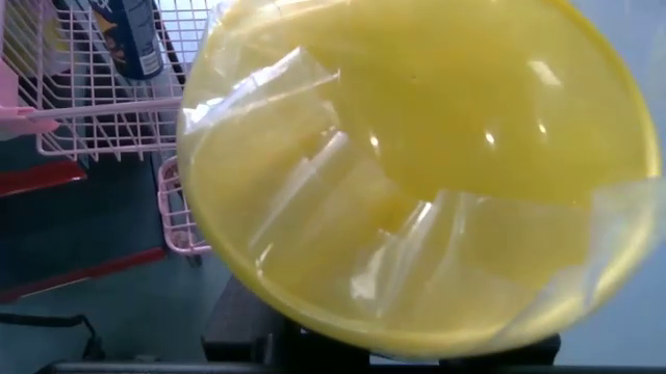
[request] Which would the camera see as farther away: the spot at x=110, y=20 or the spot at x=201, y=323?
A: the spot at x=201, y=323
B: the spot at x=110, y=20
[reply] A: the spot at x=201, y=323
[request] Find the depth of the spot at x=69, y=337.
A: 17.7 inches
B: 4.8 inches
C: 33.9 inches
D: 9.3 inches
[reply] C: 33.9 inches
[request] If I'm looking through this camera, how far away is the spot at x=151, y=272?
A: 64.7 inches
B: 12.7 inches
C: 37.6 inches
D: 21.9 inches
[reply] C: 37.6 inches
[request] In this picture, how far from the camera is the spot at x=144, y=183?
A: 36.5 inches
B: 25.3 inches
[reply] A: 36.5 inches
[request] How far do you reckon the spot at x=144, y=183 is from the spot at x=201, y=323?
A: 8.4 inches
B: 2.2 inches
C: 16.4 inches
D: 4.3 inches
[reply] C: 16.4 inches
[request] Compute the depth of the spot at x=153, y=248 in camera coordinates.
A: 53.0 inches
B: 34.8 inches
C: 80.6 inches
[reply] B: 34.8 inches
